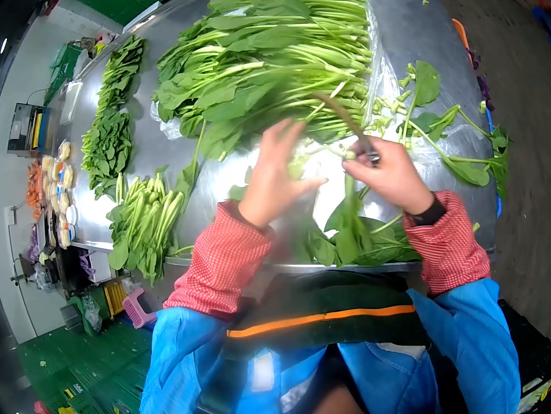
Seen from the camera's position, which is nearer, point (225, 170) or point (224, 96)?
point (224, 96)

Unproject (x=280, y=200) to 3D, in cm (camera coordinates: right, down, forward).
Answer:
(0.6, -0.8, 30.3)

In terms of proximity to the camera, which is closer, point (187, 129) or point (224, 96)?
point (224, 96)

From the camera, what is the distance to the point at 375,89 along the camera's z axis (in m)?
0.434

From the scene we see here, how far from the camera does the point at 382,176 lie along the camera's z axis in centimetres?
25.4

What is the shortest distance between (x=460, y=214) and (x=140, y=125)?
3.063ft

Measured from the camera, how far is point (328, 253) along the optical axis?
483 mm

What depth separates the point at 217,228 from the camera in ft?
0.959

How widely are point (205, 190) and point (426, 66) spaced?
0.679m

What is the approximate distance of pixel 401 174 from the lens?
24.6cm

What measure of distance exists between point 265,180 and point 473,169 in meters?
0.450

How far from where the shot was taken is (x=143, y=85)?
0.676m

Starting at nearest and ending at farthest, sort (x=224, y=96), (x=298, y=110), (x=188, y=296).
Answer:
(x=188, y=296) < (x=224, y=96) < (x=298, y=110)

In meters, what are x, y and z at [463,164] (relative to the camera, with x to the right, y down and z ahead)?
(0.416, -0.098, 0.380)

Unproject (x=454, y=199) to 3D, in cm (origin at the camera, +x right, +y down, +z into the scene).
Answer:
(22.9, -1.2, 23.0)

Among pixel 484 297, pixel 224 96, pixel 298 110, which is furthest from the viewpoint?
pixel 298 110

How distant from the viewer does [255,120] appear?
478mm

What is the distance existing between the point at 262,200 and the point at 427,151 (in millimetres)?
382

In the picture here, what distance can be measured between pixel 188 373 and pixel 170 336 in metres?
0.088

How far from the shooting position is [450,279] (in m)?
0.235

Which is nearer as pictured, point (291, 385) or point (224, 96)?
point (291, 385)

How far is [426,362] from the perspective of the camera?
12.9 centimetres

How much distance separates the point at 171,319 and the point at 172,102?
1.558 feet
